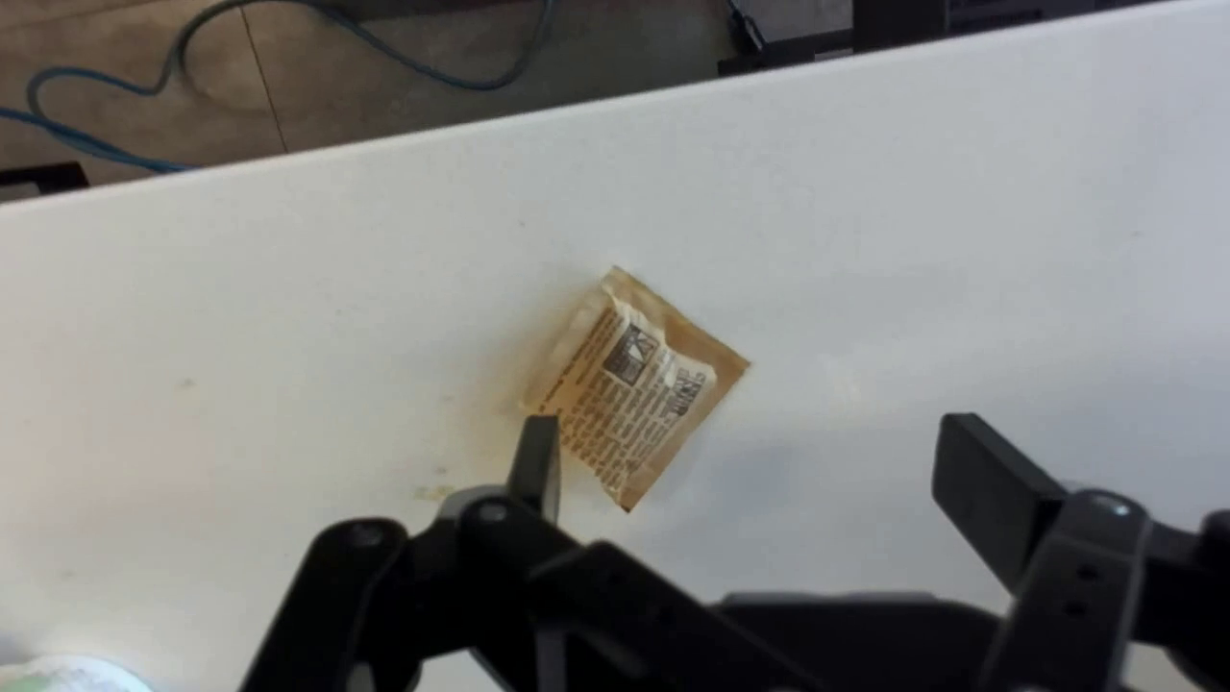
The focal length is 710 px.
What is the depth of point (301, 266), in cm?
18.9
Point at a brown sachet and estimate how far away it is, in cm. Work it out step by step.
Position in the image: (639, 394)
Edges: (558, 330), (688, 438)
Size in the image = √((688 - 558)² + (438 - 330)²) = 169 px
Physical size ≈ 4.8 cm
Depth = focal length · physical size / size in the image = 710 · 4.8 / 169 = 20.2 cm
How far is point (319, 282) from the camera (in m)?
0.191
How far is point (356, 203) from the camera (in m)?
0.183
